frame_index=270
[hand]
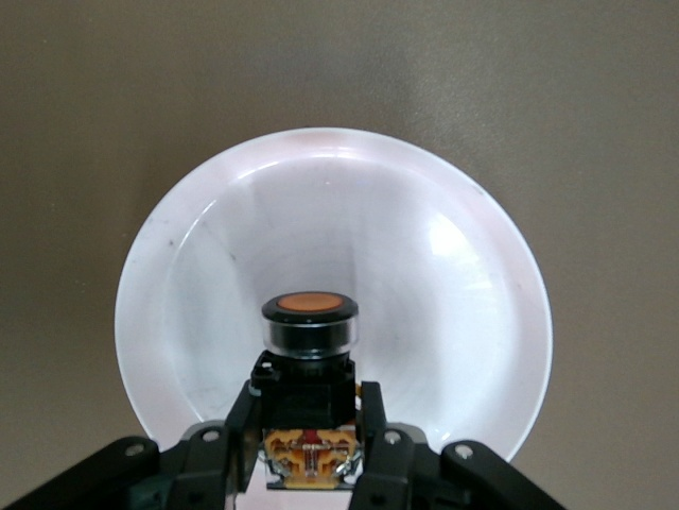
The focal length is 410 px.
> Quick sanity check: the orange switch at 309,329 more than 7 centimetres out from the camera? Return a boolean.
True
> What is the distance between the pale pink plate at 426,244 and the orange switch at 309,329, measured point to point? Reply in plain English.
The 3D distance between the pale pink plate at 426,244 and the orange switch at 309,329 comes to 6.6 centimetres.
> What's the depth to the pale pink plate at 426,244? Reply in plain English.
By my estimate, the pale pink plate at 426,244 is 17.3 centimetres from the camera.
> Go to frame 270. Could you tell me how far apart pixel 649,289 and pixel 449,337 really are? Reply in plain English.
Pixel 649,289 and pixel 449,337 are 8.9 centimetres apart.
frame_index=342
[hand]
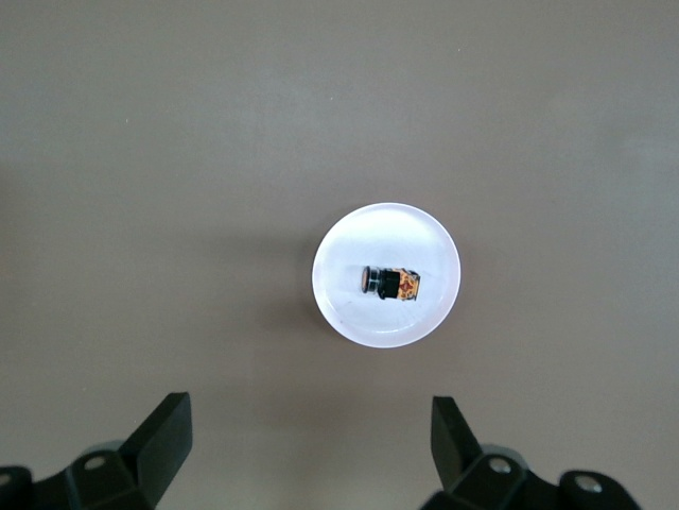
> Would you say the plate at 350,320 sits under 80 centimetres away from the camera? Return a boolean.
True
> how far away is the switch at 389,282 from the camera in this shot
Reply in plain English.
The camera's distance to the switch at 389,282 comes out to 49.7 centimetres.
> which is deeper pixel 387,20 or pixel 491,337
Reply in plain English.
Looking at pixel 387,20 and pixel 491,337, the one further back is pixel 491,337.
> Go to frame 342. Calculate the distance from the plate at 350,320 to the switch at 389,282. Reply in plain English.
The real-world distance between the plate at 350,320 and the switch at 389,282 is approximately 7.8 centimetres.
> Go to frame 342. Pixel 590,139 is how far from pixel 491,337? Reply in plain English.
The distance separating pixel 491,337 and pixel 590,139 is roughly 28.1 centimetres.
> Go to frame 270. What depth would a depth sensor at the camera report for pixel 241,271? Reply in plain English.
Measured from the camera, pixel 241,271 is 18.4 centimetres away.
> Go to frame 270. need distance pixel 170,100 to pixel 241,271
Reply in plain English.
In the real scene, pixel 170,100 and pixel 241,271 are separated by 7.9 centimetres, point to point.
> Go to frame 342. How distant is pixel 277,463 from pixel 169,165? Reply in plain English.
Between pixel 169,165 and pixel 277,463, the distance is 42.4 centimetres.
